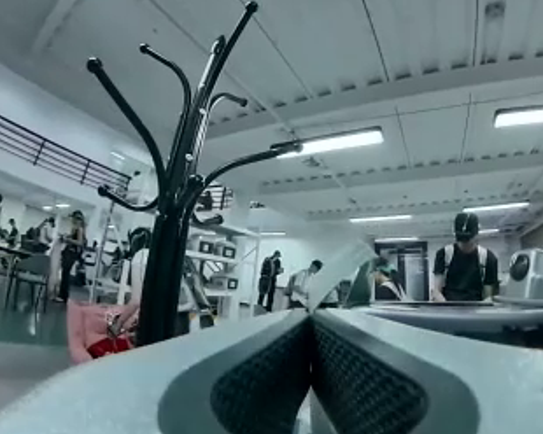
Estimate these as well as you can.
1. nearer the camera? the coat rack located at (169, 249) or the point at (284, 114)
the coat rack located at (169, 249)
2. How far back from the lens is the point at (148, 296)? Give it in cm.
approx. 37.5 centimeters
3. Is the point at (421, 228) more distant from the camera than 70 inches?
yep
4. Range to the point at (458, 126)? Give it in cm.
approx. 226.8 centimeters
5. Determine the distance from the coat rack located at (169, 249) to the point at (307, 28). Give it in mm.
approx. 1794 millimeters
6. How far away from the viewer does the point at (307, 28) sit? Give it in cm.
approx. 152.9 centimeters
